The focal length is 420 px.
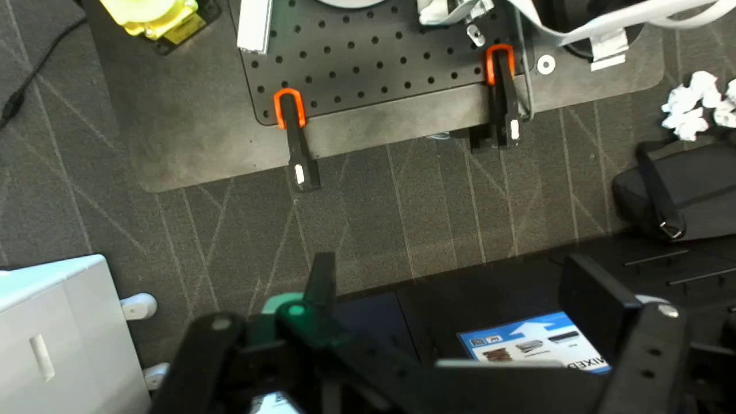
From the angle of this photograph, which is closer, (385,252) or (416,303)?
(416,303)

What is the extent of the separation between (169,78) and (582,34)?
403 mm

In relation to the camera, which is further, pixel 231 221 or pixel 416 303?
pixel 231 221

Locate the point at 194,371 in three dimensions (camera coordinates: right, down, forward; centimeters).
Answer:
(-3.7, 3.4, 8.9)

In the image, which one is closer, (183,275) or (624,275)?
(624,275)

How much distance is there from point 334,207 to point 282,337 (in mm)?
1172

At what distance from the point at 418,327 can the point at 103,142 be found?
101.0cm

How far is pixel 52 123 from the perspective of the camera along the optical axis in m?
1.18

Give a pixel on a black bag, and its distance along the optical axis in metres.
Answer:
(702, 184), 1.128 metres

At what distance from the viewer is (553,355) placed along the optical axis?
74.9 centimetres

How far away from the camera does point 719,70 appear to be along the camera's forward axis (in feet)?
4.16

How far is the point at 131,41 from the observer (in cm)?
42.4

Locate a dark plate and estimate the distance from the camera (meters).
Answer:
(368,64), 0.434 meters

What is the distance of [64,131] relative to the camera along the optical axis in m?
1.18

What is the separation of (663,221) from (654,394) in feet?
4.01

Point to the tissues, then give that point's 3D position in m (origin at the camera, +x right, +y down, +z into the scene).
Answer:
(687,107), at (0.942, -0.302, 1.248)

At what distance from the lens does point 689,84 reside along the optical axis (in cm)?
126.4

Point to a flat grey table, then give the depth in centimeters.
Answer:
(184, 104), 43.8 centimeters

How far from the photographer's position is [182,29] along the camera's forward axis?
413mm

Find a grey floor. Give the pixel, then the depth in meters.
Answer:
(374, 219), 1.293 meters

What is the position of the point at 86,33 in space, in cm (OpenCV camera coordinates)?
(-76.8, -47.7, 114.5)

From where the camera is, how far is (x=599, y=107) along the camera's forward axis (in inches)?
50.21
